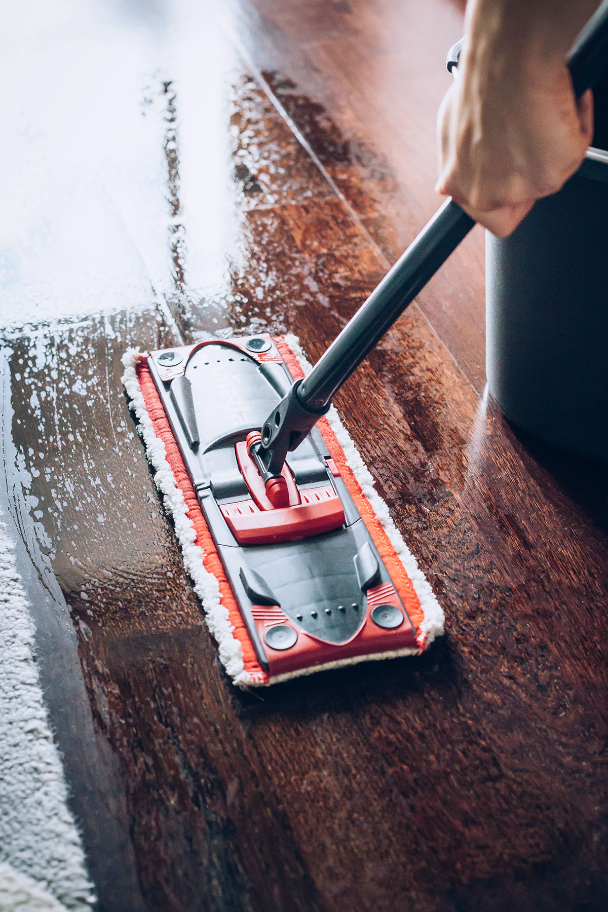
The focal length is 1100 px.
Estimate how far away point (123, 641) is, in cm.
88.7
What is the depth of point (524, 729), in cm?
85.1
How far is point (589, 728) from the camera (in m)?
0.854
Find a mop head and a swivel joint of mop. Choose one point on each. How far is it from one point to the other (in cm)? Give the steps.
Mop head: pixel (237, 522), depth ≈ 92.3 cm
Swivel joint of mop: pixel (281, 442), depth ≈ 92.7 cm
Difference across the image ≈ 7.7 cm
Depth difference = 92.7 - 92.3 = 0.4 cm
Total distance = sqrt(difference across the image^2 + depth difference^2) = sqrt(7.7^2 + 0.4^2) = 7.7 cm
